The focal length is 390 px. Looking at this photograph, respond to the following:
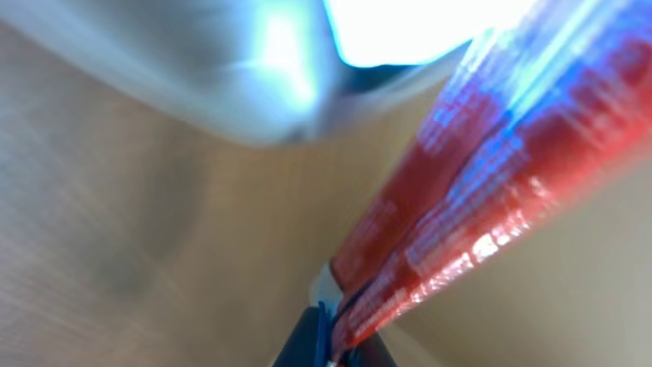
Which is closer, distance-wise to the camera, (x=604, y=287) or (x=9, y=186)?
(x=9, y=186)

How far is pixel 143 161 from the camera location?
130 mm

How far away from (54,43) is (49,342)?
124 mm

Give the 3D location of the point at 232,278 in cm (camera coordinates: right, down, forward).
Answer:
(-6.3, 6.5, 26.6)

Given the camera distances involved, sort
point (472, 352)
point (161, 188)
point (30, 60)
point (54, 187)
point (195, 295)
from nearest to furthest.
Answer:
point (30, 60)
point (54, 187)
point (161, 188)
point (195, 295)
point (472, 352)

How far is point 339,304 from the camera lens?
0.089 m

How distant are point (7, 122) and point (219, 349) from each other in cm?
31.5

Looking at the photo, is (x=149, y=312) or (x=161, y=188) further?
(x=149, y=312)

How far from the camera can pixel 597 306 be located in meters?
0.314

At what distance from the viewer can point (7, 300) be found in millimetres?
122

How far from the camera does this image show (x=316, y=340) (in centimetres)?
7.4

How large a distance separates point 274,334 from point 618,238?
418 mm

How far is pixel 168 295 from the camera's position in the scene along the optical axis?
0.207 m

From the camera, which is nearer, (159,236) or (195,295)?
(159,236)

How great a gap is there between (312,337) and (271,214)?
176mm

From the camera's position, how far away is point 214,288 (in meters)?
0.252

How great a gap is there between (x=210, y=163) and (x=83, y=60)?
0.072 m

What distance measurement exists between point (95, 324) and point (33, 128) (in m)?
0.109

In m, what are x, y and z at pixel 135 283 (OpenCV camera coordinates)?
(-0.084, 0.044, 0.174)

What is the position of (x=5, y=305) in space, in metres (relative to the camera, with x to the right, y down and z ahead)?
(-0.100, 0.038, 0.123)

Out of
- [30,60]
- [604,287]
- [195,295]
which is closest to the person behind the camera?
[30,60]

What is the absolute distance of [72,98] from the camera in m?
0.097

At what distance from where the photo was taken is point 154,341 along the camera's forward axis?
0.230m
